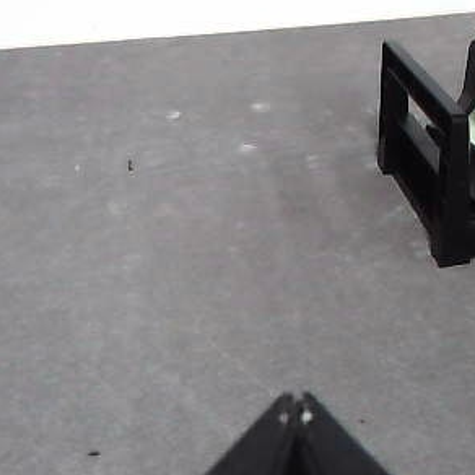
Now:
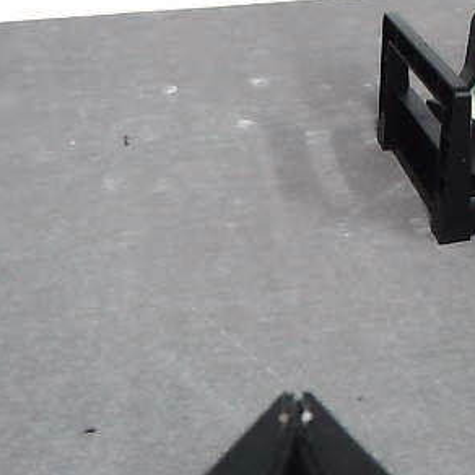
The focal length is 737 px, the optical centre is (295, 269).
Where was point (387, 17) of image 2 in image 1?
[387, 44]
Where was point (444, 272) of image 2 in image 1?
[444, 295]
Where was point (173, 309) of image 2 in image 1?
[176, 333]
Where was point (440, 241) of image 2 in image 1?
[439, 264]
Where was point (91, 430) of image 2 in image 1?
[95, 453]
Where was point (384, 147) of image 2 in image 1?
[384, 171]
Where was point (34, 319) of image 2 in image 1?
[39, 343]
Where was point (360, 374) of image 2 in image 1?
[361, 397]
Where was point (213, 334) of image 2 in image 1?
[216, 357]
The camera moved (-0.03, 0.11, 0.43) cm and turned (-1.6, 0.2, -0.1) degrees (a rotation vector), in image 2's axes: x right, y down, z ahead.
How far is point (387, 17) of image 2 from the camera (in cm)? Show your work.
Match in image 1: (387, 44)
Lens distortion: small
Corrected for the turn = (387, 44) rotated by (1.6, -0.2, 0.1) degrees = (386, 22)
Parallax in y = 22 - 17 = 5 px, too small to triangulate
Depth ≈ 41.8 cm
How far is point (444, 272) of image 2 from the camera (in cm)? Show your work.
Match in image 1: (444, 295)
Lens distortion: small
Corrected for the turn = (444, 295) rotated by (1.6, -0.2, 0.1) degrees = (441, 275)
Parallax in x = 441 - 444 = -3 px, too small to triangulate
Depth ≈ 34.0 cm
